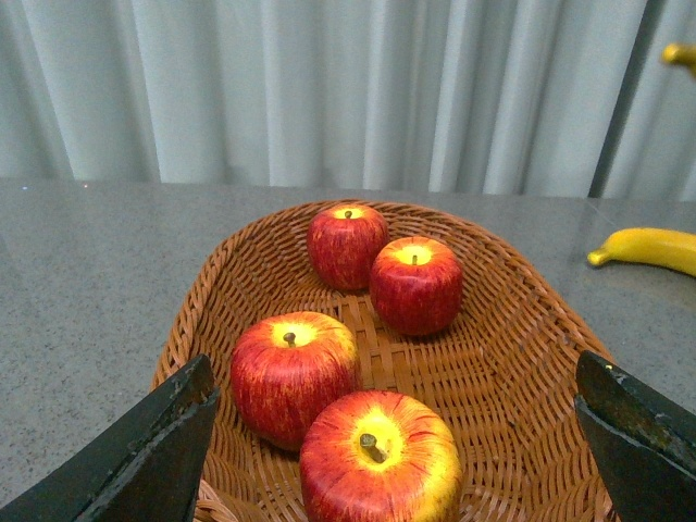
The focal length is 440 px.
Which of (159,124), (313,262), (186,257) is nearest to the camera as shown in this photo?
(313,262)

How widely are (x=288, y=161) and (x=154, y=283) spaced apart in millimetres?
308

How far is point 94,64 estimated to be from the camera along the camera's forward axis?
23.82 inches

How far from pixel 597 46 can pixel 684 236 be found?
0.911 feet

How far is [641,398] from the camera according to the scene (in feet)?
0.26

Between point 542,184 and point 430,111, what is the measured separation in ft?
0.70

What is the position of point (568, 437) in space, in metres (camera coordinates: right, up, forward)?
(0.115, -0.088, 0.223)

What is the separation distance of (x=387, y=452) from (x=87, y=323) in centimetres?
29.9

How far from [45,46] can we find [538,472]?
2.394ft

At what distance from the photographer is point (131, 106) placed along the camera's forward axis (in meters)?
0.66

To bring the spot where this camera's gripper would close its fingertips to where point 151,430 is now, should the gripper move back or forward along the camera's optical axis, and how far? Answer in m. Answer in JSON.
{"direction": "back", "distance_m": 0.028}

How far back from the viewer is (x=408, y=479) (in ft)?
0.54

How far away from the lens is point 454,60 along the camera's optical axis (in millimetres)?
571

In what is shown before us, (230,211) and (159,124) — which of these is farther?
(159,124)

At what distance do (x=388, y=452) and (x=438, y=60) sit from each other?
0.56 meters

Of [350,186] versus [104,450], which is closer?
[104,450]

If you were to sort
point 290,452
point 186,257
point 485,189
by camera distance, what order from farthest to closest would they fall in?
point 485,189 → point 186,257 → point 290,452

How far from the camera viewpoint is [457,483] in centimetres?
16.7

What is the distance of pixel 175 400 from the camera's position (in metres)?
0.08

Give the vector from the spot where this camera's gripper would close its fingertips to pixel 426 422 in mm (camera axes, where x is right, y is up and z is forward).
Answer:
(24, -44, 80)

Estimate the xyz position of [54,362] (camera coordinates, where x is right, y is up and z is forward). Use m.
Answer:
(-0.216, -0.070, 0.318)

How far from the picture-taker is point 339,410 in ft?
0.62

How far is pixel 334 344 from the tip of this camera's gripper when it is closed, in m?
0.12

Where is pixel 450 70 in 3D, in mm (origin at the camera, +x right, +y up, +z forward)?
(139, 265, 579)

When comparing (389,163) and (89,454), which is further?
(389,163)

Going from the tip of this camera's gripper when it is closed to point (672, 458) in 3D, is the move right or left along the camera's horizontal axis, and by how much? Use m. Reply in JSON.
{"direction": "right", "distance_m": 0.046}

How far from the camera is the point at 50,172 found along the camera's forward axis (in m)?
0.71
